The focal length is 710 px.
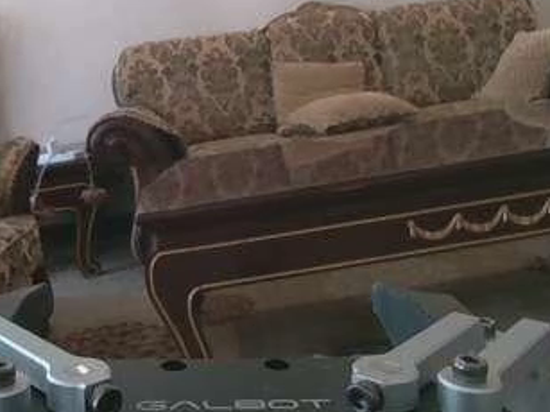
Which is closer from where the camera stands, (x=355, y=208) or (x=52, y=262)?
(x=355, y=208)

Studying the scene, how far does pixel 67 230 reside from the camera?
11.521 ft

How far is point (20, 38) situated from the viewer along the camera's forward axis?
11.311 feet

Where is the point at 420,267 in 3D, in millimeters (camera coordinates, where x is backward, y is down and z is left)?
(-2582, 209, -494)

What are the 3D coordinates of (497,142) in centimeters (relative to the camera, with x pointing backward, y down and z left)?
(-185.5, -16.4, -55.0)

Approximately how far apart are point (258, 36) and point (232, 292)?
142.5 centimetres

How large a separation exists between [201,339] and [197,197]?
32.8 cm

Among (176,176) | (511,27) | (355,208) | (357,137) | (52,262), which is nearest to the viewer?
(355,208)

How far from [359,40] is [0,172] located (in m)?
1.96

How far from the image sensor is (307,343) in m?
2.06

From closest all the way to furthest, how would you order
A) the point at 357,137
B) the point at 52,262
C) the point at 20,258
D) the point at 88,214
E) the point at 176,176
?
the point at 20,258 < the point at 176,176 < the point at 357,137 < the point at 88,214 < the point at 52,262

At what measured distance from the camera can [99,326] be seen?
7.731 ft

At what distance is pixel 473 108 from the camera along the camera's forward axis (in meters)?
3.18

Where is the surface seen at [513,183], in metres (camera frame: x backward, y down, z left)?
(-1.706, -0.056, -0.538)

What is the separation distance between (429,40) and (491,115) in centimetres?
115.9

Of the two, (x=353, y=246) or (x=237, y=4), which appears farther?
(x=237, y=4)

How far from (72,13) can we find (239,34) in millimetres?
882

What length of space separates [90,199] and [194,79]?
2.844 ft

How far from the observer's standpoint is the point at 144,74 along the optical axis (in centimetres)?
328.9

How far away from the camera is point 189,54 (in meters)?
3.32

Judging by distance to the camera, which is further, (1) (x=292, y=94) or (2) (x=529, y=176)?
(1) (x=292, y=94)

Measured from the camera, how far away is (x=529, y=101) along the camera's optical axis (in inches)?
122.55

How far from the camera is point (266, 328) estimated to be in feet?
7.21
